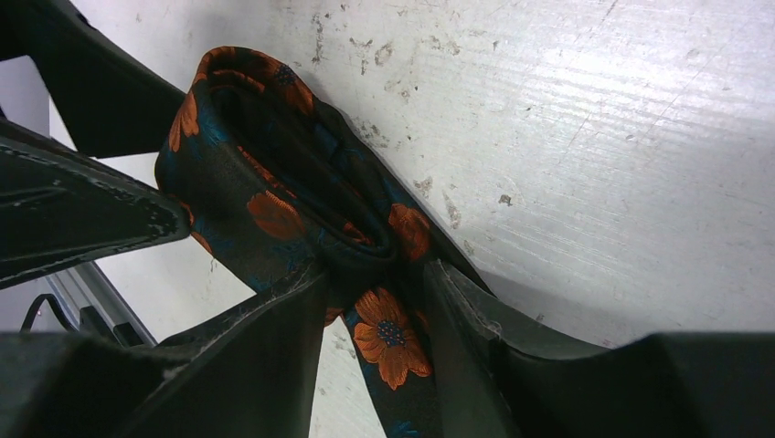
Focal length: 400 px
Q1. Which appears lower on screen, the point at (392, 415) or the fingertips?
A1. The point at (392, 415)

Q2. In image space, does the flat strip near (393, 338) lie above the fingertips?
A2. No

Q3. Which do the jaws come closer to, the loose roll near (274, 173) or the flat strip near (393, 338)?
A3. The flat strip

